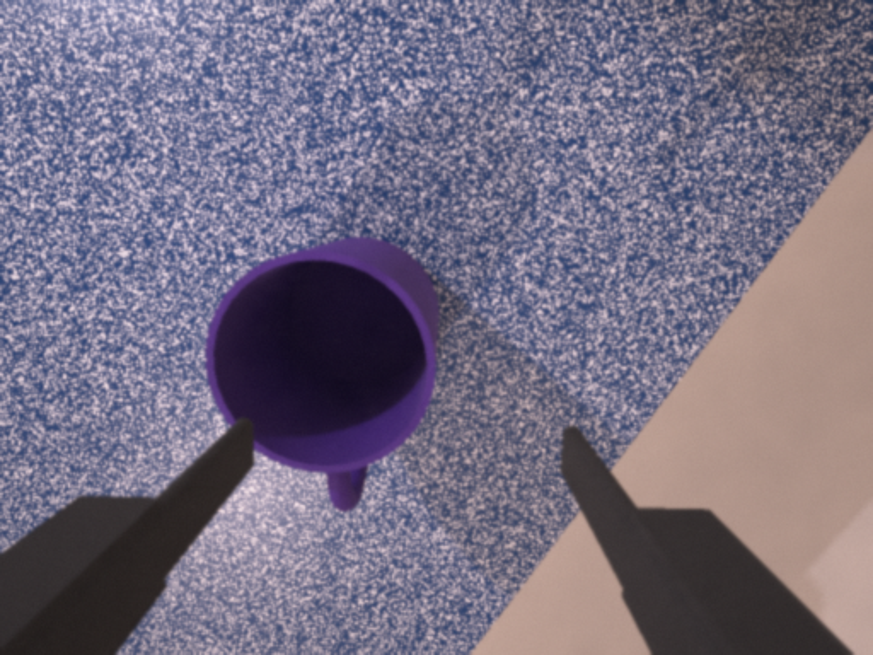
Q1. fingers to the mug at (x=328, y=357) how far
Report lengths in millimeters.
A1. Estimated at 146 mm.

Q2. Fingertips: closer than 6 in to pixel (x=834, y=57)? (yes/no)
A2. no

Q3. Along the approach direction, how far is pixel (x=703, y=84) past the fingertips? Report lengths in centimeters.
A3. Approximately 13.1 cm.

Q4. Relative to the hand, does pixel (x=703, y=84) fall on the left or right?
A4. I'd say right.

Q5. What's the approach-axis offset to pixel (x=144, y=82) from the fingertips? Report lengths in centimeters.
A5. I'd say 13.7 cm.

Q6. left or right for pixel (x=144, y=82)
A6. Left, I think.

